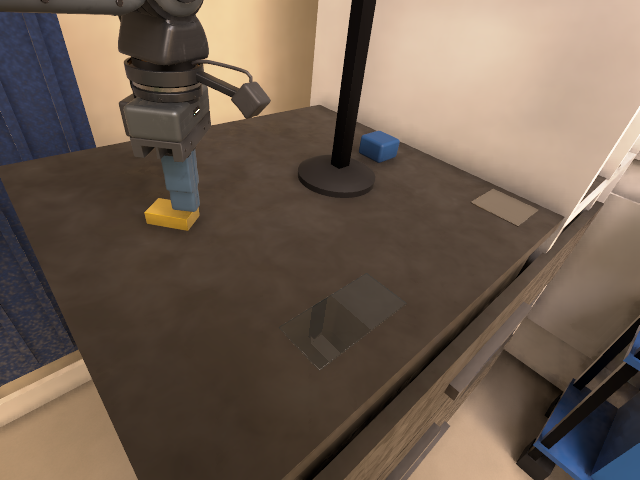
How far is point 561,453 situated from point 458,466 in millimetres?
277

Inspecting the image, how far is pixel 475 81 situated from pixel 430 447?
83.6 centimetres

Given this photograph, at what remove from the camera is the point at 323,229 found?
488 millimetres

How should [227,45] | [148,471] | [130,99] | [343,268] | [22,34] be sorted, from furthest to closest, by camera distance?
[227,45], [22,34], [343,268], [130,99], [148,471]

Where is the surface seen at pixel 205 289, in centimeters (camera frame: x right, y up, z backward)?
(-12.1, -5.2, -38.2)

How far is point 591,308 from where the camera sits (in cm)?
109.1

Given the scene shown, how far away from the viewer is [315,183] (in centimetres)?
55.9

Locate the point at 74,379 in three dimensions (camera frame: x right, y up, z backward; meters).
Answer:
(-0.763, -0.434, -1.121)

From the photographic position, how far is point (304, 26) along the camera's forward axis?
3.630 ft

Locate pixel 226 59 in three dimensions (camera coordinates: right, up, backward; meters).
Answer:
(-0.258, 0.498, -0.994)

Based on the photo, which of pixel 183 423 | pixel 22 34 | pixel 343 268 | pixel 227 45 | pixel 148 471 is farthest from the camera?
pixel 227 45

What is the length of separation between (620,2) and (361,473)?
2.088 ft

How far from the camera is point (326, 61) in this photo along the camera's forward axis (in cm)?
83.2

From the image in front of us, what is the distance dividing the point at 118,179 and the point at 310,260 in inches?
12.79

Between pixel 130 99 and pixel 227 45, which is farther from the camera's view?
pixel 227 45

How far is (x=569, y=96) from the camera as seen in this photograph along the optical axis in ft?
1.703

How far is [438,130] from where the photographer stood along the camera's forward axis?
0.688 m

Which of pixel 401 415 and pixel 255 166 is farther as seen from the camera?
pixel 255 166

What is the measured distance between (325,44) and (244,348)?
733 mm

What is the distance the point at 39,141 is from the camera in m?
0.653

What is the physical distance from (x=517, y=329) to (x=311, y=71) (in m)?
1.179

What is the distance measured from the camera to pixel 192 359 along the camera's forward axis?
31.7cm
